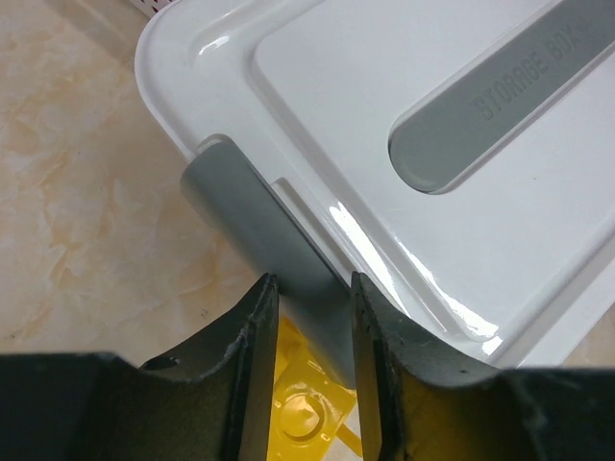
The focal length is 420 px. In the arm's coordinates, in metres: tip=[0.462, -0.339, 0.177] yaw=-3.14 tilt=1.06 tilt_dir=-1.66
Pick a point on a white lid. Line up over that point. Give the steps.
White lid: pixel (297, 77)
Going straight down, the gripper lands at: (314, 284)
Gap right in the image ~ -0.008 m
Gap up in the image ~ 0.079 m
Image right, in the arm's axes = (cos(yaw), sin(yaw)) = (cos(-3.14), sin(-3.14)) = (-1.000, -0.002)
Image up, in the arm's axes = (-sin(yaw), cos(yaw)) = (0.002, -1.000)
Move = gap right * image right + gap up * image up = -0.008 * (-1.000, -0.002) + 0.079 * (0.002, -1.000) = (0.008, -0.079) m
Goal = tip + move = (0.462, -0.339) + (0.008, -0.079) = (0.470, -0.418) m
Length of the move = sqrt(0.008**2 + (-0.079)**2) = 0.079 m
Already lined up (within 0.02 m)? 0.079 >= 0.02, so no
